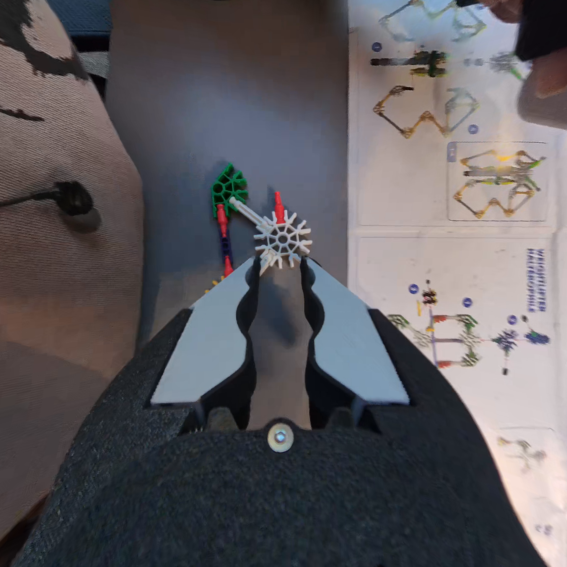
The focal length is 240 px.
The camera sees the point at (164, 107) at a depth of 16.1 centimeters.
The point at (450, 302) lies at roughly 16.2 centimeters from the camera.
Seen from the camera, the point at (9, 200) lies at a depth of 8.5 centimeters.
